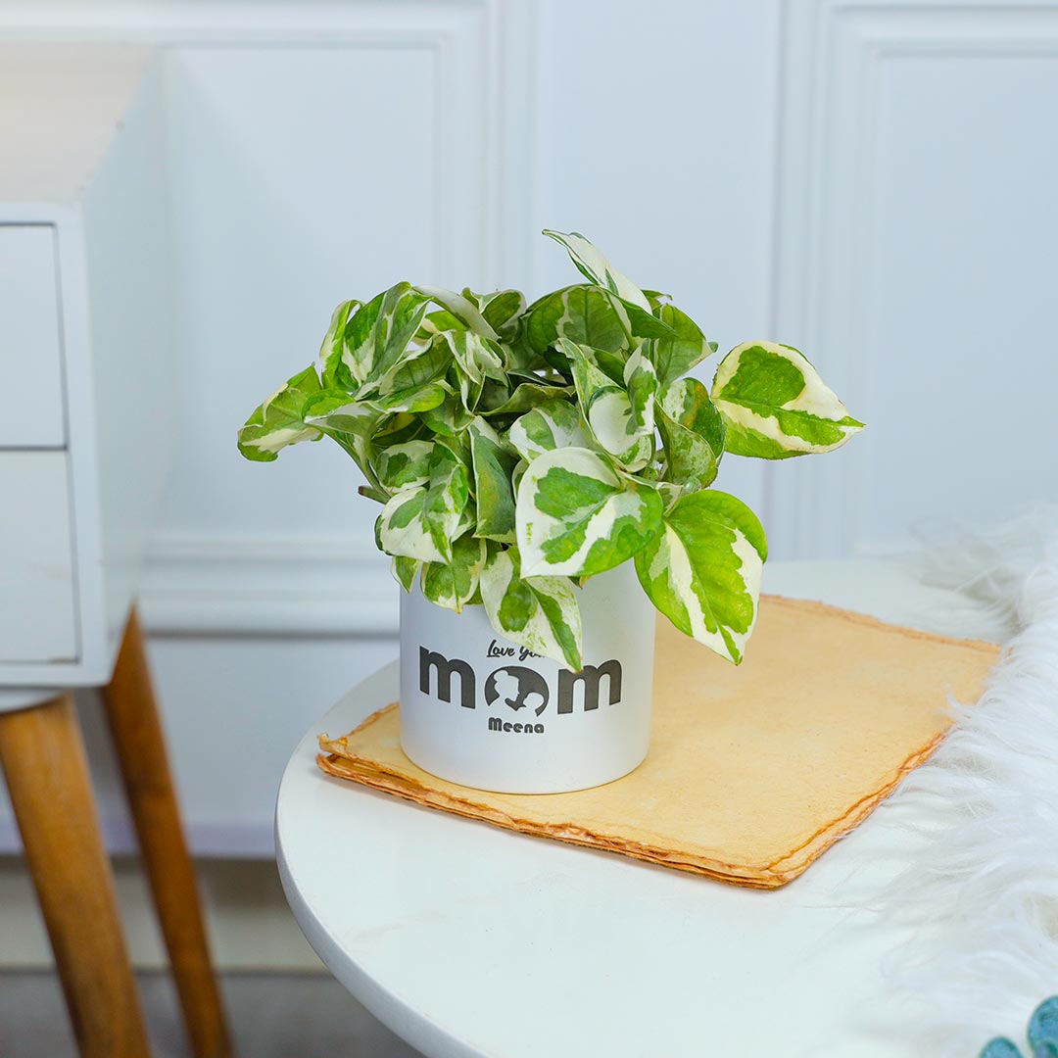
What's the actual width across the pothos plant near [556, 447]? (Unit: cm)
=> About 21 centimeters across.
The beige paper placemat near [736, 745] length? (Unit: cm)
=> Roughly 27 centimeters at its longest.
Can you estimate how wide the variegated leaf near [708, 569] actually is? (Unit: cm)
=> roughly 5 centimeters
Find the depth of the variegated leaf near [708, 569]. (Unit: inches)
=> Close to 29 inches.
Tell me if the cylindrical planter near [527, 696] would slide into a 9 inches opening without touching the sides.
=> yes
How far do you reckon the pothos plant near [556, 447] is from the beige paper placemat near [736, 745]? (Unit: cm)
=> It comes to 17 centimeters.
